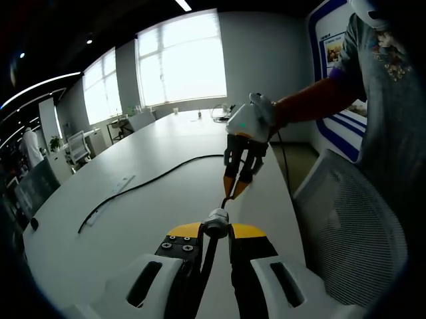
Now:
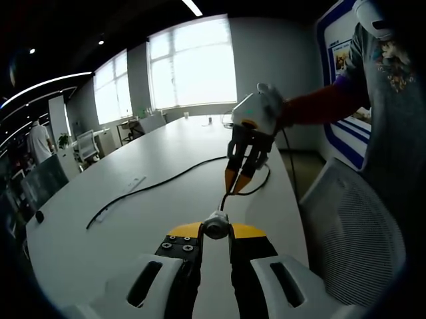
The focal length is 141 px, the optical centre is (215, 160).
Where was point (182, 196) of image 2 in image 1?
[172, 194]
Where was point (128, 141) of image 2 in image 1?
[118, 139]
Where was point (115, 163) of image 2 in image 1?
[105, 163]
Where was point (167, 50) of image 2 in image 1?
[155, 46]
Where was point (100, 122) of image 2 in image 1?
[90, 122]
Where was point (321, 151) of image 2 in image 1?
[314, 143]
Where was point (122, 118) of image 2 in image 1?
[111, 117]
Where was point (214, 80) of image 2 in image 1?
[203, 75]
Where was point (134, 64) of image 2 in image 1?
[123, 62]
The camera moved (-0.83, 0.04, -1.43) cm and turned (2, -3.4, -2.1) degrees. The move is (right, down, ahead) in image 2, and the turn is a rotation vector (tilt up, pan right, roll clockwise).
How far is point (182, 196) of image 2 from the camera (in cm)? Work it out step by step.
Match in image 1: (172, 194)
Lens distortion: small
With the camera's turn undone = (172, 194) rotated by (-2, 3.4, 2.1) degrees = (179, 197)
Disparity in x = 179 - 182 = -3 px, too small to triangulate
Depth ≈ 43.3 cm
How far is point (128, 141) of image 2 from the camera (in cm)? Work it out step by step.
Match in image 1: (118, 139)
Lens distortion: too large to triangulate
Depth ≈ 301.5 cm
